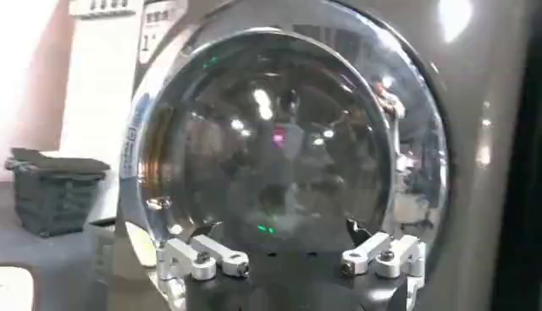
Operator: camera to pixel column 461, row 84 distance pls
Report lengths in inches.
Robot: 14.7 in.
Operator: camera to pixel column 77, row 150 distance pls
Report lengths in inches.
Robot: 72.4 in.
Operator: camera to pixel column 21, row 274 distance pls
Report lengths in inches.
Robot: 26.8 in.
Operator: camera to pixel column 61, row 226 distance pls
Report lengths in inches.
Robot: 60.2 in.
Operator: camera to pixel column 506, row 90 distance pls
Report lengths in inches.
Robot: 14.4 in.
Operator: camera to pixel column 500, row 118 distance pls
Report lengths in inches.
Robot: 14.5 in.
